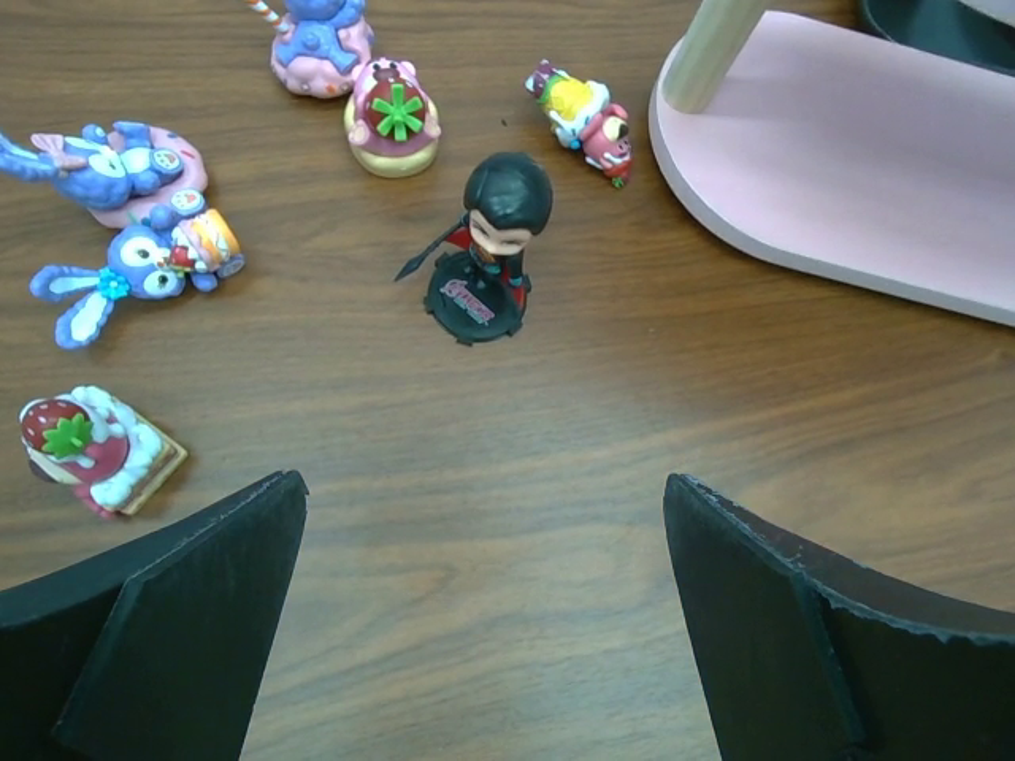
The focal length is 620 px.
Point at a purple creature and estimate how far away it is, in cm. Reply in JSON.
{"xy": [100, 175], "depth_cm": 28.4}
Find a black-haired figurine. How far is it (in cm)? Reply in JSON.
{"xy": [478, 294], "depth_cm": 33.7}
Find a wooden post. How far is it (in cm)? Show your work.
Location: (720, 27)
Endpoints: (686, 33), (732, 61)
Span in the image = √((732 − 686)² + (61 − 33)²) = 54 px
True span ≈ 2.9 cm
Distance = focal length × true span / span in the image = 620 × 2.9 / 54 = 33.3 cm
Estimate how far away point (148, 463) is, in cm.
26.7
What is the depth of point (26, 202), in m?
0.322
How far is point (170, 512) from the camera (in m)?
0.289
